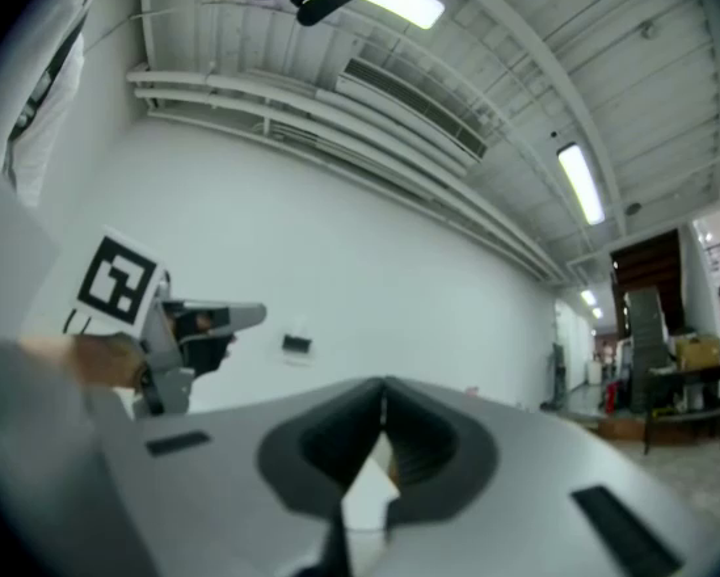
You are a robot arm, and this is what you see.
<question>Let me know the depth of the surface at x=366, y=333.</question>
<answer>143.5 centimetres</answer>
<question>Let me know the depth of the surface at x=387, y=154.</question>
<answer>143.0 centimetres</answer>
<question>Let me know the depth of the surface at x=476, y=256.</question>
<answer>216.6 centimetres</answer>
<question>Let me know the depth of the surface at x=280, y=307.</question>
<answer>126.0 centimetres</answer>
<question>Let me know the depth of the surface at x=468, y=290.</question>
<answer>196.7 centimetres</answer>
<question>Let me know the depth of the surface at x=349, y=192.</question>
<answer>166.8 centimetres</answer>
